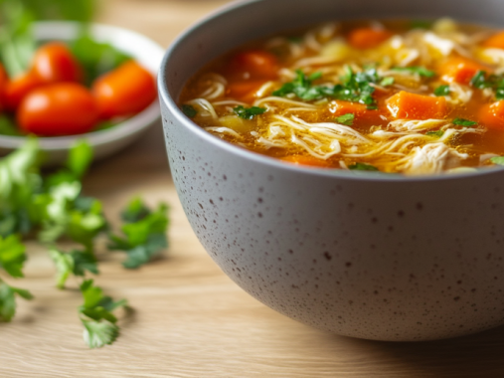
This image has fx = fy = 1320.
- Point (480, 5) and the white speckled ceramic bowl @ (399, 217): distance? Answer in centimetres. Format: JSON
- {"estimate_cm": 15}
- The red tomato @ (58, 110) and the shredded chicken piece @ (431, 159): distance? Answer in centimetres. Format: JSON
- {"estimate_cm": 19}
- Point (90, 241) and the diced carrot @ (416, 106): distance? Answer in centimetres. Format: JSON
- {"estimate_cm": 13}
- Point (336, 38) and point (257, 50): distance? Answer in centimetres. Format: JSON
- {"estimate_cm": 3}
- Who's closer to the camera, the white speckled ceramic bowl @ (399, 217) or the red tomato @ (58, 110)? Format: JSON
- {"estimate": "white speckled ceramic bowl"}
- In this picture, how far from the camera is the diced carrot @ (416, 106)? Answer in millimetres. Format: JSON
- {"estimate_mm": 467}
